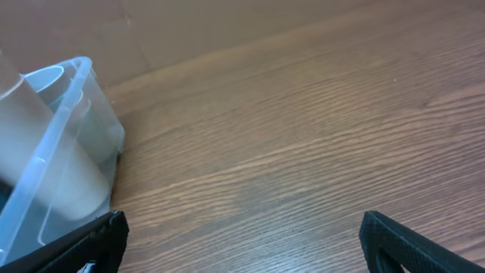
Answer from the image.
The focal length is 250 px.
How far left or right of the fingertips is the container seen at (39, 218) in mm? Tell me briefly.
Just about 172 mm to the left.
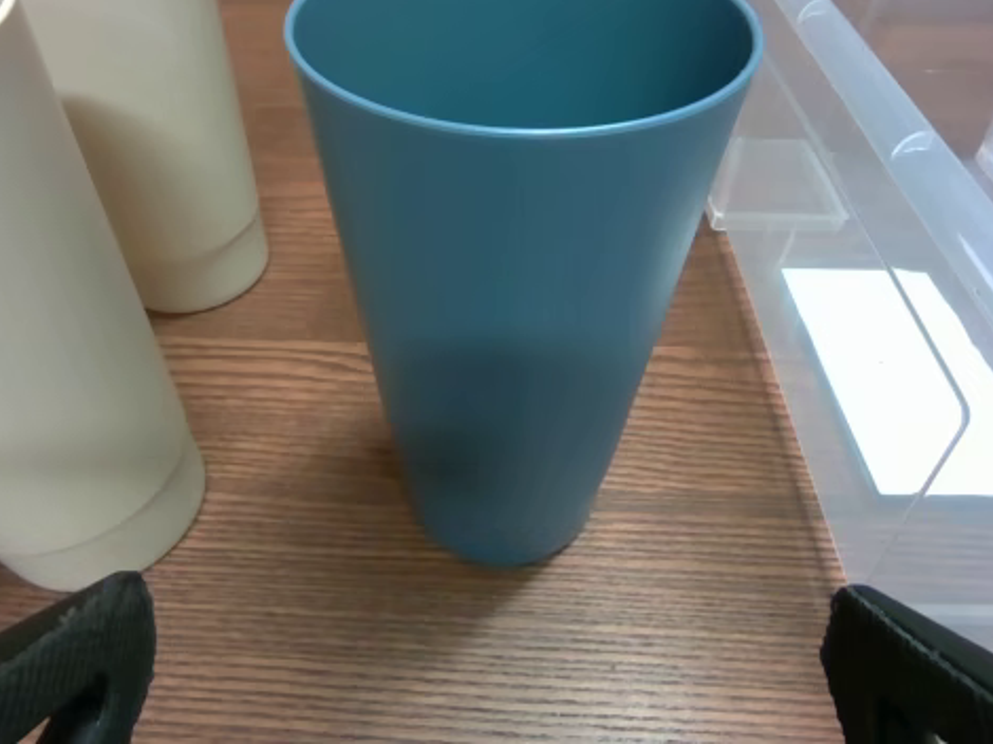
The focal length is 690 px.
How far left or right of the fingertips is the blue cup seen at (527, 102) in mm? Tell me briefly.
Just about 9 mm to the right.
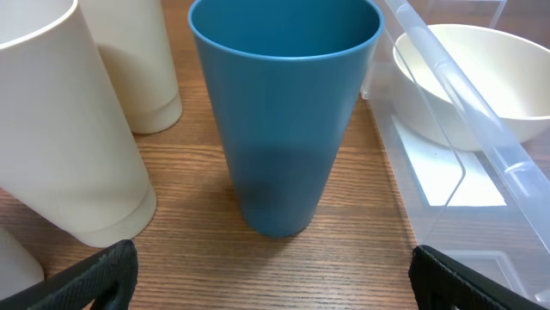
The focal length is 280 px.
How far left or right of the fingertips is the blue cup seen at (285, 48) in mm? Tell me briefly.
Just about 7 mm to the right.
